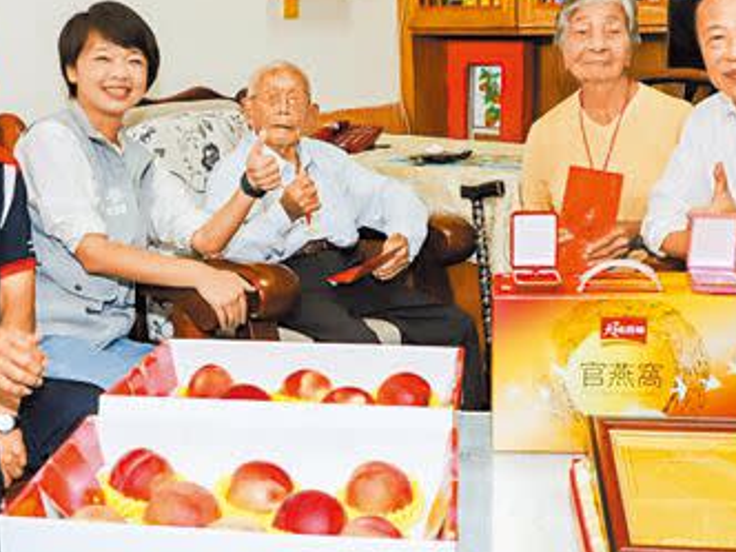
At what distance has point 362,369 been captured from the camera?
147 centimetres

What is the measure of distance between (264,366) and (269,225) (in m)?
1.10

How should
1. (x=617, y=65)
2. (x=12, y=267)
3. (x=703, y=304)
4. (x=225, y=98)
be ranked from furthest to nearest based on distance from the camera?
(x=225, y=98) → (x=617, y=65) → (x=12, y=267) → (x=703, y=304)

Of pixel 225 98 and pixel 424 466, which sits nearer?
pixel 424 466

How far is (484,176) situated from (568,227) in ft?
2.98

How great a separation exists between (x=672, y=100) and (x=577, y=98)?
0.22 metres

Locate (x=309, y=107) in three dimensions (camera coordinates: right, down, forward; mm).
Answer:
(-146, -417, 2650)

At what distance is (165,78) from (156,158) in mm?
877

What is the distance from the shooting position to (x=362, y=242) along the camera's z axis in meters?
2.74

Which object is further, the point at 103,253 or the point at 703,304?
the point at 103,253

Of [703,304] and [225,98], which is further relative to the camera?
[225,98]

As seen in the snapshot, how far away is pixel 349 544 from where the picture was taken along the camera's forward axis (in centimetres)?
89

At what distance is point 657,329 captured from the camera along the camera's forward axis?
1.28m

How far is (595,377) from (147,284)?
1157 millimetres

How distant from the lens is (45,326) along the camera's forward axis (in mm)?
2145

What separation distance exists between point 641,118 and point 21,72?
1.59m

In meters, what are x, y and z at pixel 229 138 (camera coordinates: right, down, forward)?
(-0.38, -0.37, 2.89)

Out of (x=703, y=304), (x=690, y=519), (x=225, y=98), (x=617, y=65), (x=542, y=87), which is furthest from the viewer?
(x=542, y=87)

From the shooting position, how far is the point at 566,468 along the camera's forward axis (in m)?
1.34

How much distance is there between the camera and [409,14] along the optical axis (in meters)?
4.09

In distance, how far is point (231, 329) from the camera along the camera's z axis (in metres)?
2.11

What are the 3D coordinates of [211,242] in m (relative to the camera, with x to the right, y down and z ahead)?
(-0.34, -0.07, 2.33)

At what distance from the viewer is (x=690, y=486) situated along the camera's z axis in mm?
1109
